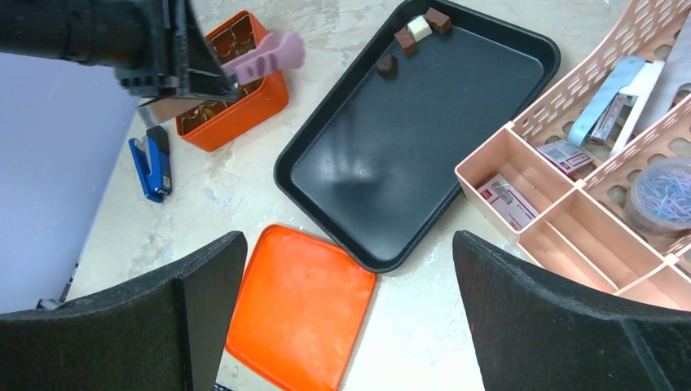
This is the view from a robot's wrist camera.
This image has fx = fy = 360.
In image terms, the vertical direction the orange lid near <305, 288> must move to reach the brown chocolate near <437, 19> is up.
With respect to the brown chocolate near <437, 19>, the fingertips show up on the left side of the frame.
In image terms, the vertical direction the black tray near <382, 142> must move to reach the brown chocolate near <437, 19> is up.
